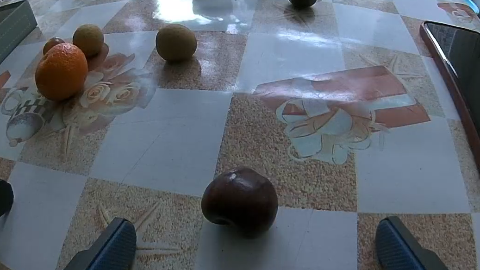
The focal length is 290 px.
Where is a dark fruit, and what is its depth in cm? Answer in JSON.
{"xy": [242, 198], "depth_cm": 10.0}
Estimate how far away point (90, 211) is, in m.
0.118
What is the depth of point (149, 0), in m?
0.239
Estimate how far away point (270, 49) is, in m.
0.185
